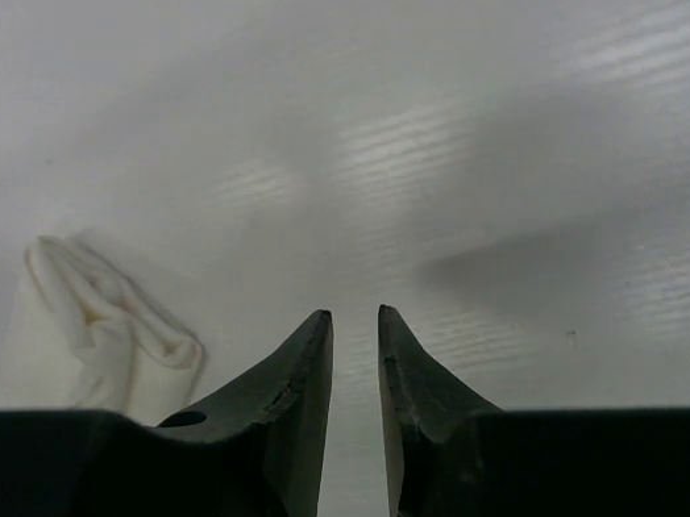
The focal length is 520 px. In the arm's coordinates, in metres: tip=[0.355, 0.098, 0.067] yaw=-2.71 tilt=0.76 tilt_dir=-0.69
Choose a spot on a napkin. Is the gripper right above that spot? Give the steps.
Napkin: pixel (95, 330)
Where the gripper would land: (405, 283)
Gap right in the picture ≈ -0.158 m
Gap up in the picture ≈ -0.037 m
Picture right, in the arm's axes = (cos(yaw), sin(yaw)) = (cos(-2.71), sin(-2.71)) = (-0.908, -0.418)
Picture up, in the arm's axes = (-sin(yaw), cos(yaw)) = (0.418, -0.908)
Move = gap right × picture right + gap up × picture up = -0.158 × (-0.908, -0.418) + (-0.037) × (0.418, -0.908) = (0.128, 0.100) m
Target = tip + move = (0.355, 0.098) + (0.128, 0.100) = (0.483, 0.198) m
Distance to move = √(0.128² + 0.100²) = 0.162 m
Lined up (within 0.02 m)? 0.162 ≥ 0.02, so no
